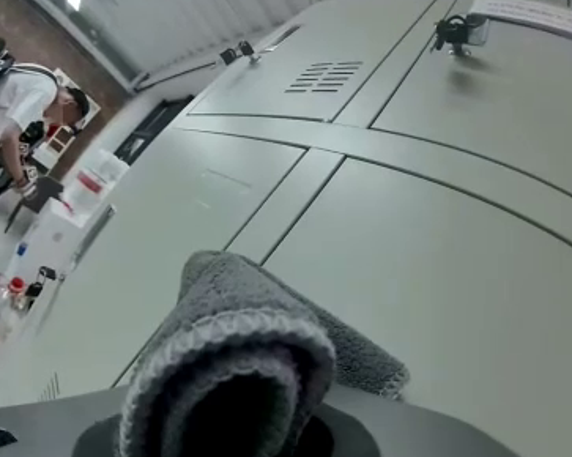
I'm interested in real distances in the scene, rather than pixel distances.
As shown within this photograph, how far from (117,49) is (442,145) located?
205.35 inches

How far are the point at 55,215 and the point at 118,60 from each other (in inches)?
158.22

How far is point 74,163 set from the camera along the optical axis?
312.8cm

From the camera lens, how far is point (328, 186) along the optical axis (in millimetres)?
151

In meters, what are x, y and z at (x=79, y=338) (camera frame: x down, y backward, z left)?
(0.107, -0.162, 0.198)

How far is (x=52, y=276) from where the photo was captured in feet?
0.734

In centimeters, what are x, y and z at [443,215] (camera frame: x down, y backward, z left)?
(-0.8, -11.4, -7.9)

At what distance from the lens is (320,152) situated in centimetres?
17.0

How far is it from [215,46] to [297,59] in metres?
2.777

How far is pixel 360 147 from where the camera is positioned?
15.9 centimetres

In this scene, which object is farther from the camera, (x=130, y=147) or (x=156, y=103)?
(x=156, y=103)

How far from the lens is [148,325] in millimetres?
141

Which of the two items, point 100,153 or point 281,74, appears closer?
point 281,74

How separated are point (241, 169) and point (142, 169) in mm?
194

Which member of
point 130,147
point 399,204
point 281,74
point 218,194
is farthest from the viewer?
point 130,147

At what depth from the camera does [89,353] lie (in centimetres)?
14.6

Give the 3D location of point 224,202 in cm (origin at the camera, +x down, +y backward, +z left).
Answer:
(-2.1, -18.1, 4.7)

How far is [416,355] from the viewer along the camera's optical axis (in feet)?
0.282

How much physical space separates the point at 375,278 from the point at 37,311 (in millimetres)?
455

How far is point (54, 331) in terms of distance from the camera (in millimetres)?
185

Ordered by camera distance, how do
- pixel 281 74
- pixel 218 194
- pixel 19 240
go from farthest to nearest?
pixel 19 240 → pixel 281 74 → pixel 218 194

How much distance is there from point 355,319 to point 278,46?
0.423 metres

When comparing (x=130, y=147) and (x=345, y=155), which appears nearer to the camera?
(x=345, y=155)
